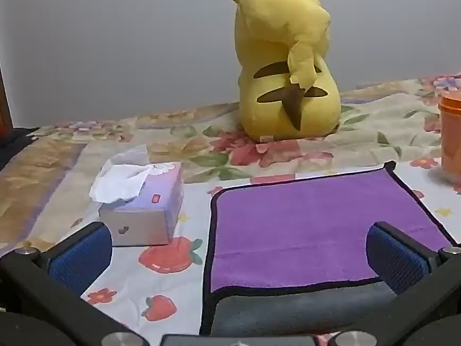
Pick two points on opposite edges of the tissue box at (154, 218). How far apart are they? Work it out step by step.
Actual size ≈ 7.7 cm
Edges: (140, 191), (167, 243)
Size in pixels = √((167 - 140)² + (243 - 191)²) = 59 px
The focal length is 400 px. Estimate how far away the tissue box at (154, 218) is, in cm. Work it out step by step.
Distance = focal length · actual size / size in pixels = 400 · 7.7 / 59 = 52.2 cm
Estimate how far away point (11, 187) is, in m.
0.687
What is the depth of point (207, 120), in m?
1.098
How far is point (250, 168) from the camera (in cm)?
77.8
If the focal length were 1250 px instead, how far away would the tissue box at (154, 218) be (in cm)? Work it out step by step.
Distance = focal length · actual size / size in pixels = 1250 · 7.7 / 59 = 163.1 cm
